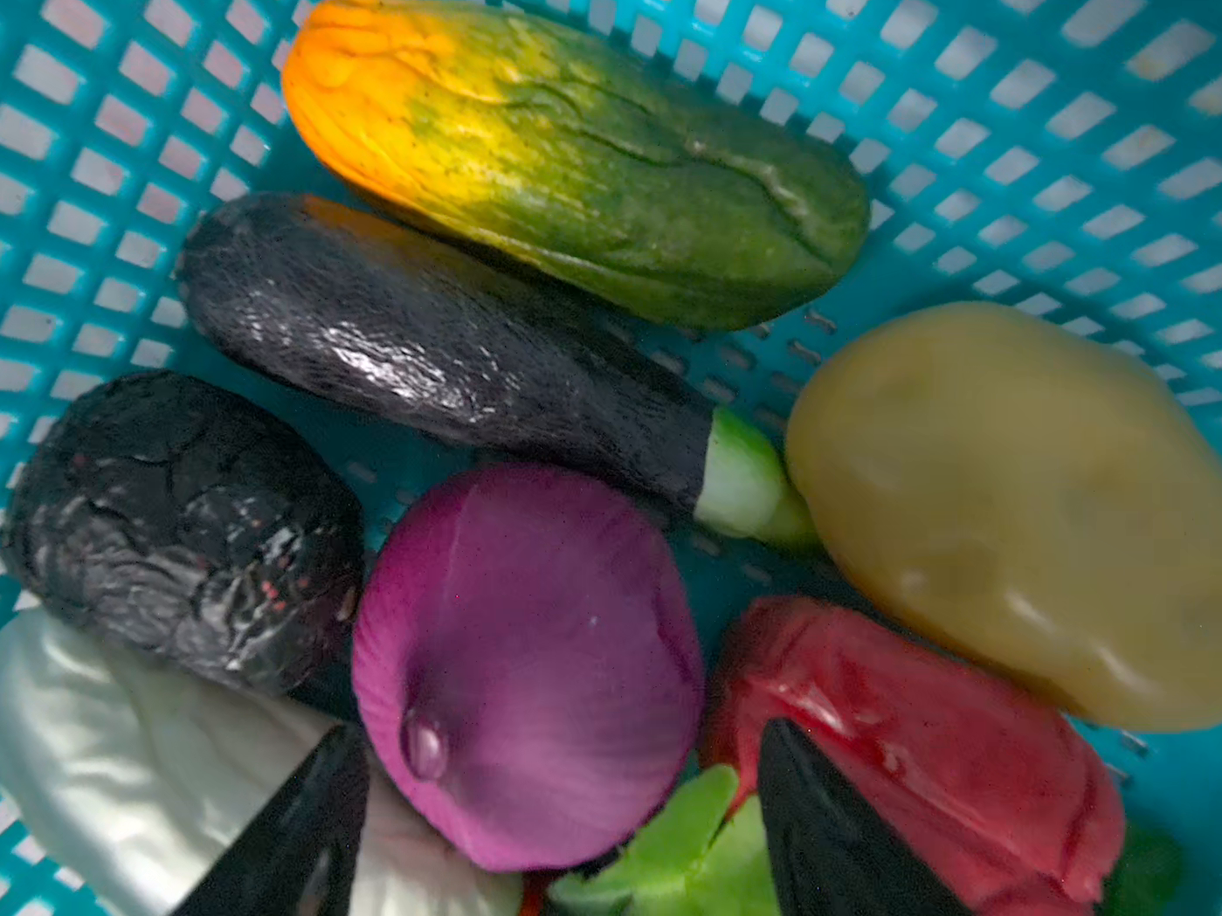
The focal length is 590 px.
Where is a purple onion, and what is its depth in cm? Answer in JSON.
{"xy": [529, 678], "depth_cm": 9.8}
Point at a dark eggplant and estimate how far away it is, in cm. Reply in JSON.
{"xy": [180, 525], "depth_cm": 11.2}
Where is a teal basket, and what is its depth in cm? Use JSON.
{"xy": [1076, 51], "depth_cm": 9.1}
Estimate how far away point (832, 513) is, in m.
0.130
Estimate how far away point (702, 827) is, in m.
0.116
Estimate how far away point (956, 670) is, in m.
0.119
